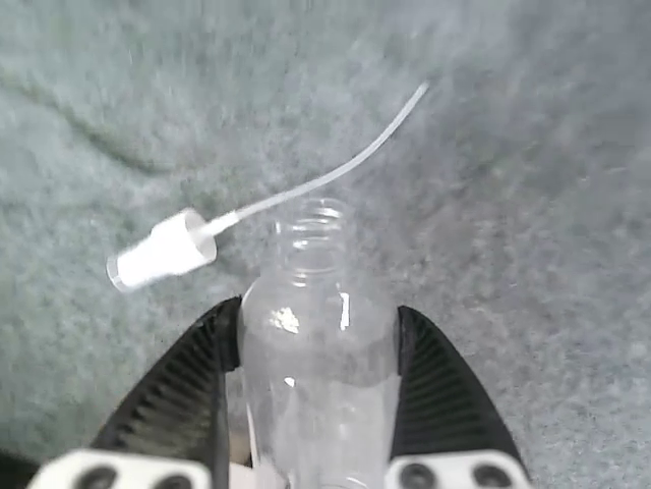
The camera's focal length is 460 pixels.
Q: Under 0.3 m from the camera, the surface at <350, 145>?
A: Yes.
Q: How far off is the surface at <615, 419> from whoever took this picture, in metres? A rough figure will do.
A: 0.23
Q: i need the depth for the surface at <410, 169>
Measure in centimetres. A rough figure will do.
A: 19
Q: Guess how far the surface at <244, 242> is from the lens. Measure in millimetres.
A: 201
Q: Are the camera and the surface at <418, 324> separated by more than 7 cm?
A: Yes.
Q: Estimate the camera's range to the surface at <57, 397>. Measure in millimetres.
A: 229
